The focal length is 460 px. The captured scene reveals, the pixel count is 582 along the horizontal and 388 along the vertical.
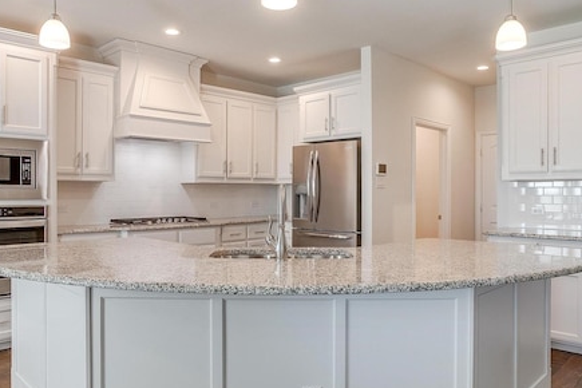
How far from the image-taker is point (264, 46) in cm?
445

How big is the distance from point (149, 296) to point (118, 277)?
0.26m

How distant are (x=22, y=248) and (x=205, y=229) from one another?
7.79 feet

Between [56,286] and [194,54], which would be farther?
[194,54]

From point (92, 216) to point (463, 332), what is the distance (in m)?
3.76

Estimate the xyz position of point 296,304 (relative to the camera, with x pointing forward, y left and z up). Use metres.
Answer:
(1.80, -0.02, -0.43)

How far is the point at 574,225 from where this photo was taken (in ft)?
13.1

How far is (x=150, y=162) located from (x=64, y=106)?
1.11 metres

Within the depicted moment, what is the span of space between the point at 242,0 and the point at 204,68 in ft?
6.59

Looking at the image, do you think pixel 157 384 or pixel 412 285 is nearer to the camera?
pixel 412 285

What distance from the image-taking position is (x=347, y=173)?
4541mm

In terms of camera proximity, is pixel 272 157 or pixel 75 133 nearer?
pixel 75 133

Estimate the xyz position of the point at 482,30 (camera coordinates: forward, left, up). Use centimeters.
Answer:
(404, -165, 142)

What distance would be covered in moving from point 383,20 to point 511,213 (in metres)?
2.14

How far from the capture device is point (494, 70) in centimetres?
531

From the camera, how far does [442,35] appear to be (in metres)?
4.17

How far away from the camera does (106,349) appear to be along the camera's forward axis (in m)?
1.82

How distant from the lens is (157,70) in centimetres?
450

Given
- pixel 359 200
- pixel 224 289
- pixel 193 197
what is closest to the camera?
pixel 224 289

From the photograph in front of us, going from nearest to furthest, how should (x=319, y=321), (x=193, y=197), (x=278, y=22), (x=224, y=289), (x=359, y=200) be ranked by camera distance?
(x=224, y=289) < (x=319, y=321) < (x=278, y=22) < (x=359, y=200) < (x=193, y=197)

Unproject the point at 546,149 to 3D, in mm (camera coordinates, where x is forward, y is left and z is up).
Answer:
(3880, -2119, 371)

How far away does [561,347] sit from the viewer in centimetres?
360

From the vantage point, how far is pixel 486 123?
6.09 meters
